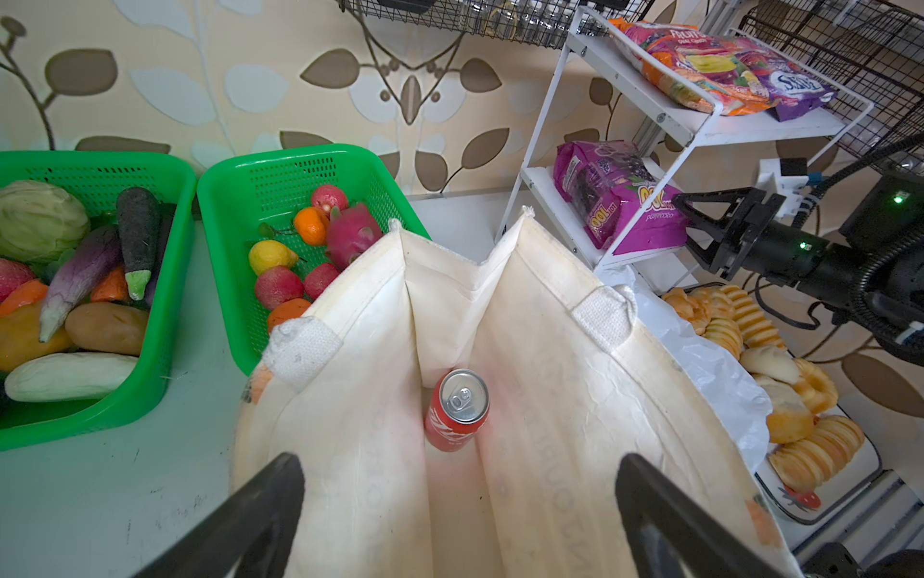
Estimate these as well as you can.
Suppose the dragon fruit at pixel (354, 231) and the tote switched positions. On which side of the dragon fruit at pixel (354, 231) would the tote then be, right or left? Format: JSON

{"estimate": "left"}

If this photo were rotated a quarter turn clockwise, would the dragon fruit at pixel (354, 231) end up below or above the tote? Format: JSON

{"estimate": "above"}

Zoomed in at the bottom of this image and scrolling up, which of the dragon fruit at pixel (354, 231) or the tote comes into view first? Format: JSON

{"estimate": "the tote"}

Suppose the image is a map with north at the bottom. Is the dragon fruit at pixel (354, 231) north of the tote? Format: JSON

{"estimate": "no"}

